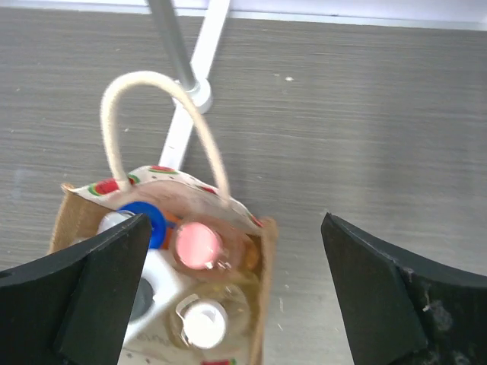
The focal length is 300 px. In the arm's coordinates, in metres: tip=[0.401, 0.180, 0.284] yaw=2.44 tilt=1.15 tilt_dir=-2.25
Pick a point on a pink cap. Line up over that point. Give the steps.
Pink cap: at (198, 245)
Where the gripper would land: (244, 244)
Error right in the image: about -0.030 m
Error up in the image: about -0.007 m
Image right, in the arm's axes = (cos(yaw), sin(yaw)) = (cos(2.44), sin(2.44)) = (-0.764, 0.645)
Image up, in the arm's axes = (-sin(yaw), cos(yaw)) = (-0.645, -0.764)
Move = error right * image right + error up * image up = -0.030 * (-0.764, 0.645) + (-0.007) * (-0.645, -0.764) = (0.027, -0.014) m
New position = tip + move = (0.401, 0.180) + (0.027, -0.014) = (0.428, 0.166) m
Length of the move = sqrt(0.027^2 + (-0.014)^2) = 0.030 m
Already lined up (within 0.02 m)? 0.030 >= 0.02, so no
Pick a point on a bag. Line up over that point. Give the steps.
Bag: at (171, 189)
Where the gripper would land: (244, 244)
Error right in the image: about -0.079 m
Error up in the image: about 0.059 m
Image right, in the arm's axes = (cos(yaw), sin(yaw)) = (cos(2.44), sin(2.44)) = (-0.764, 0.645)
Image up, in the arm's axes = (-sin(yaw), cos(yaw)) = (-0.645, -0.764)
Move = error right * image right + error up * image up = -0.079 * (-0.764, 0.645) + 0.059 * (-0.645, -0.764) = (0.022, -0.096) m
New position = tip + move = (0.401, 0.180) + (0.022, -0.096) = (0.423, 0.084) m
Length of the move = sqrt(0.022^2 + (-0.096)^2) = 0.098 m
Already lined up (within 0.02 m)? 0.098 >= 0.02, so no
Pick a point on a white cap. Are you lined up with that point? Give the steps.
White cap: at (205, 319)
Where the gripper would land: (244, 244)
Error right in the image: about -0.028 m
Error up in the image: about -0.059 m
Image right, in the arm's axes = (cos(yaw), sin(yaw)) = (cos(2.44), sin(2.44)) = (-0.764, 0.645)
Image up, in the arm's axes = (-sin(yaw), cos(yaw)) = (-0.645, -0.764)
Move = error right * image right + error up * image up = -0.028 * (-0.764, 0.645) + (-0.059) * (-0.645, -0.764) = (0.059, 0.027) m
New position = tip + move = (0.401, 0.180) + (0.059, 0.027) = (0.460, 0.207) m
Length of the move = sqrt(0.059^2 + 0.027^2) = 0.065 m
Lined up (within 0.02 m)? 0.065 >= 0.02, so no
